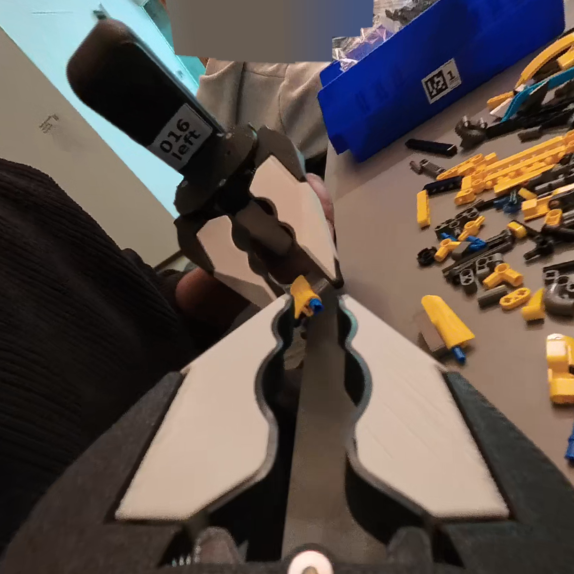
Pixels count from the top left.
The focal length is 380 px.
| camera distance the point at x=460, y=111 minus the point at x=247, y=230 | 21.2 cm. |
| camera distance the blue bin at pixel x=455, y=81 minus the point at x=355, y=459 | 40.8 cm. |
| camera distance the point at x=436, y=200 minus the point at x=461, y=313 | 11.9 cm. |
| camera distance the point at x=79, y=323 minus the point at x=75, y=448 | 5.4 cm. |
